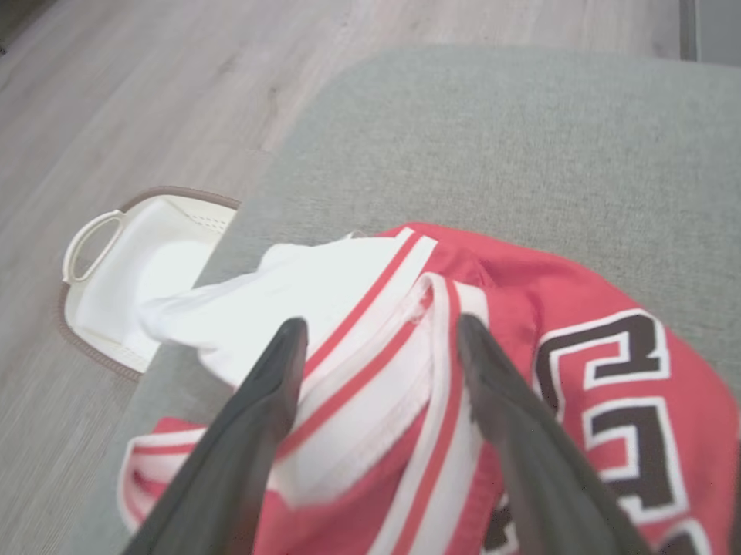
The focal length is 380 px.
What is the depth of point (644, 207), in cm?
16.2
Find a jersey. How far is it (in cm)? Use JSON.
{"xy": [520, 307], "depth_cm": 11.3}
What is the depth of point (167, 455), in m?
0.132
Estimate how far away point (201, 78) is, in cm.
87.6
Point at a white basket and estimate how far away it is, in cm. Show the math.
Position in the image: (118, 270)
Opposite edges: (86, 343), (171, 195)
Apparent span = √((171 - 86)² + (343 - 195)²) = 171 px
Physical span ≈ 22.2 cm
Depth = focal length · physical span / apparent span = 380 · 22.2 / 171 = 49.3 cm
